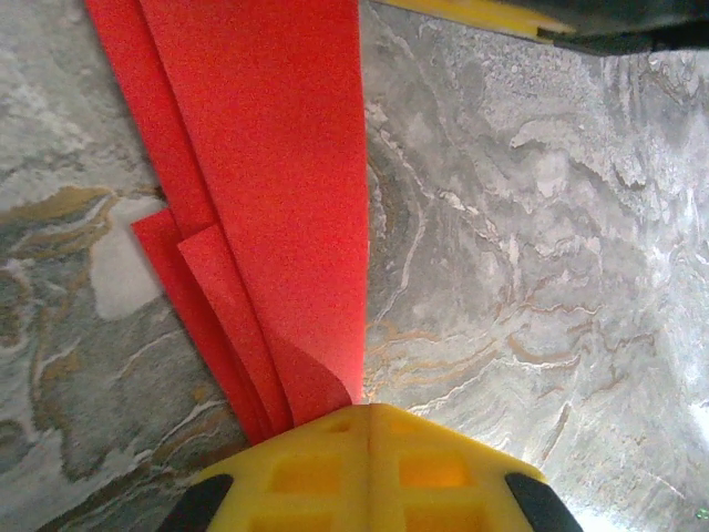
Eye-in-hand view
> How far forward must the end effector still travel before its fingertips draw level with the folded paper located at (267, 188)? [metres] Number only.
0.005
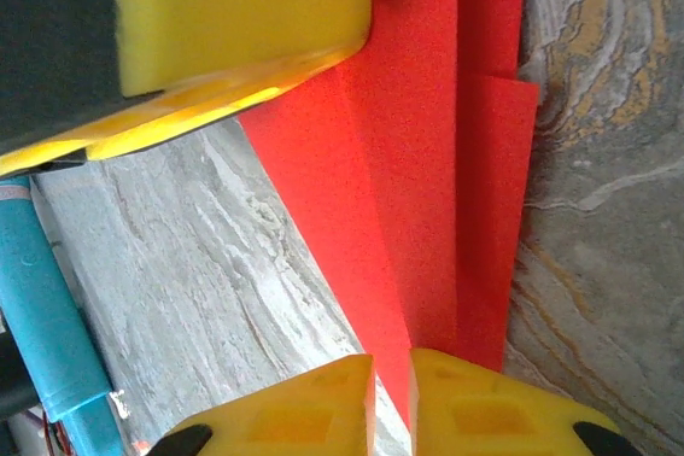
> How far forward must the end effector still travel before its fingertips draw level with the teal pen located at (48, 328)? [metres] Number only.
0.140
